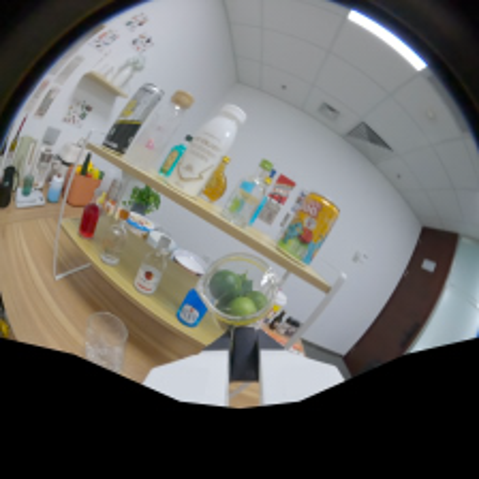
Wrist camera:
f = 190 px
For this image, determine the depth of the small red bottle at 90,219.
~0.260 m
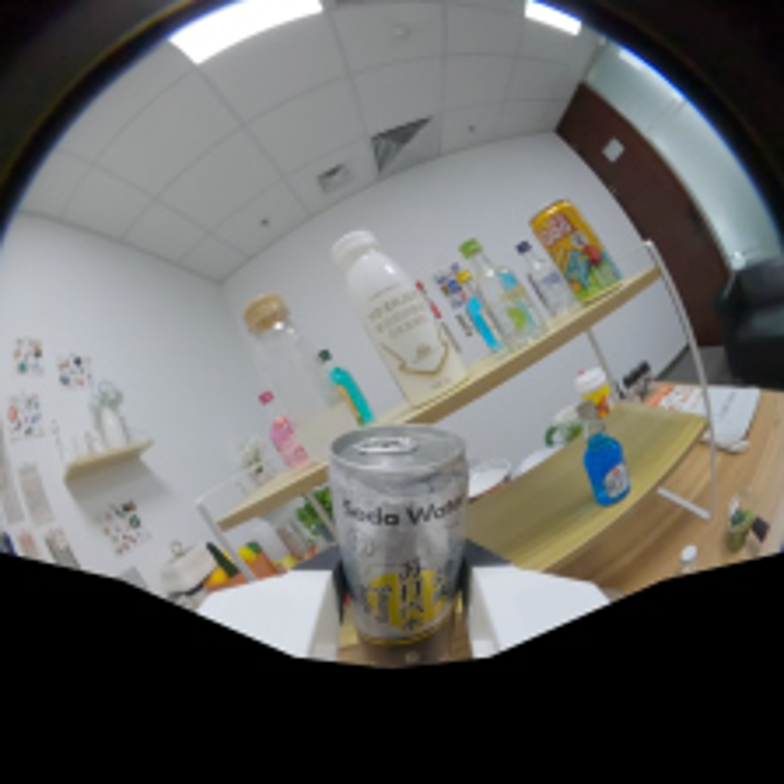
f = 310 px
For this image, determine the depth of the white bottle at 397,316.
~0.213 m
